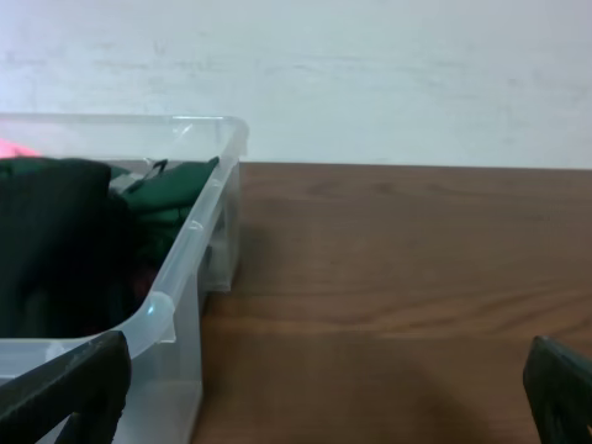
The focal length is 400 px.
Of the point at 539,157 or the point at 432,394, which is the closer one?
the point at 432,394

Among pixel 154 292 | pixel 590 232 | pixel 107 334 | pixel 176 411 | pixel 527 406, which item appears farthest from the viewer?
pixel 590 232

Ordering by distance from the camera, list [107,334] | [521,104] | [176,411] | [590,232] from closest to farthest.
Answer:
[107,334] < [176,411] < [590,232] < [521,104]

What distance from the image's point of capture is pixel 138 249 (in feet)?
0.918

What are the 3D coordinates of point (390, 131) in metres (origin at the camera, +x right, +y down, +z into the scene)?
(0.138, -0.132, 0.574)

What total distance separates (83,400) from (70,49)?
60.1 cm

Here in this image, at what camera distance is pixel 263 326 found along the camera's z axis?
13.10 inches

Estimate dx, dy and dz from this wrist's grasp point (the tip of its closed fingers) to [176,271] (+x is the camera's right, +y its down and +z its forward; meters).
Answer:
(-0.061, -0.012, 0.093)

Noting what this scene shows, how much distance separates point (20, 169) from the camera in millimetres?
264

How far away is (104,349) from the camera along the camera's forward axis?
8.8 cm

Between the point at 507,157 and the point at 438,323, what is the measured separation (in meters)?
0.366

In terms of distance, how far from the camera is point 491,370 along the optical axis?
0.951 ft

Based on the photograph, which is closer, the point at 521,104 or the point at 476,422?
the point at 476,422

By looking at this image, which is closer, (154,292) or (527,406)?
(154,292)

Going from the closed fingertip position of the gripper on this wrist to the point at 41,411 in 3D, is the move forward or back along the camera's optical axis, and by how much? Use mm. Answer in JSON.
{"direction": "back", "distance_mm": 24}

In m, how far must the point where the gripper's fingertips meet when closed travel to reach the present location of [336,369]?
0.215

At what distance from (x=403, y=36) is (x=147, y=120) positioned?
1.120 ft

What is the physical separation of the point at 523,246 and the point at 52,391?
0.455 metres

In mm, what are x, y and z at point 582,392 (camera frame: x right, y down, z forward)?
(54, 32, 71)

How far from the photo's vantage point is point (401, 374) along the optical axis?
29.1 cm

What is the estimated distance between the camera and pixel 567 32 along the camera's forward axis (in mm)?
488

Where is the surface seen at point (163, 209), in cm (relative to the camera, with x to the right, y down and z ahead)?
(-9.0, -0.9, 28.2)

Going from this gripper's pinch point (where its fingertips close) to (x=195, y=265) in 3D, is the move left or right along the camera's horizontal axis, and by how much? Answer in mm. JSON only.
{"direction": "left", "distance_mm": 62}

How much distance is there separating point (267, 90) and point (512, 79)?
0.338 metres

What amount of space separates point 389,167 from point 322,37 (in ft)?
0.678

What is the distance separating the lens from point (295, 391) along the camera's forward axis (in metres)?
0.280

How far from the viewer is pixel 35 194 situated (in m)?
0.220
